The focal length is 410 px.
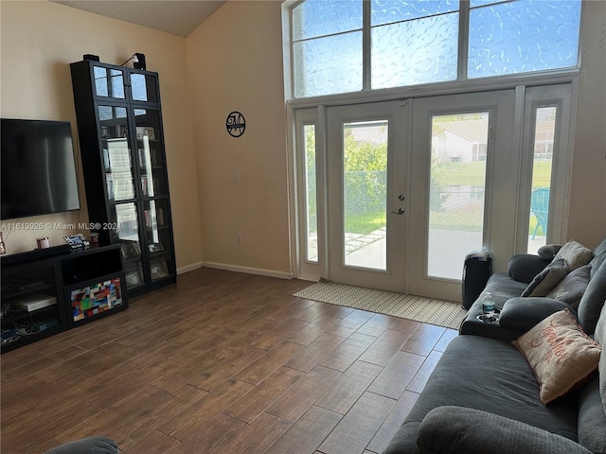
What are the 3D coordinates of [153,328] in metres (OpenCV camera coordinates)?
(-1.28, 0.87, 3.56)

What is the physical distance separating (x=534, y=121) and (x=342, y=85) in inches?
71.8

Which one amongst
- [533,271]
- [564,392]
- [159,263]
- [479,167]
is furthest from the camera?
[159,263]

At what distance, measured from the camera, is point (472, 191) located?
12.2ft

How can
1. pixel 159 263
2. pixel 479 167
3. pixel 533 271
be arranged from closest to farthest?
pixel 533 271, pixel 479 167, pixel 159 263

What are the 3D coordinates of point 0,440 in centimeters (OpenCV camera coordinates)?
(-159, 112, 218)

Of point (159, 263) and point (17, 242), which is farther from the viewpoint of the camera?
point (159, 263)

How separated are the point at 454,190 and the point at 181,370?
109 inches

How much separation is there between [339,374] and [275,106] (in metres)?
2.99

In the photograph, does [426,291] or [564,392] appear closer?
[564,392]

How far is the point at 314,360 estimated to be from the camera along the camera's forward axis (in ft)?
9.57

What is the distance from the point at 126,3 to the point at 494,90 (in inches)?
140

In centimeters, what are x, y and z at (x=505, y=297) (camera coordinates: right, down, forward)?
(131, 46, 268)

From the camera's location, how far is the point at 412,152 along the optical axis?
3.94 meters

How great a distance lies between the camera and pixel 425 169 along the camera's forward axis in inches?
153

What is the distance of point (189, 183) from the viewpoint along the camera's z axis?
5.25 metres

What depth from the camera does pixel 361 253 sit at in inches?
174

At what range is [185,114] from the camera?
512cm

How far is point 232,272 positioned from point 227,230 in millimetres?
540

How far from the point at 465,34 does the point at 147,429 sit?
3790 mm

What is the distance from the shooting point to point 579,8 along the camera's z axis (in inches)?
123

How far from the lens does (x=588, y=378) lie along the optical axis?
1.56 m

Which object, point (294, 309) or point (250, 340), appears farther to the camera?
point (294, 309)
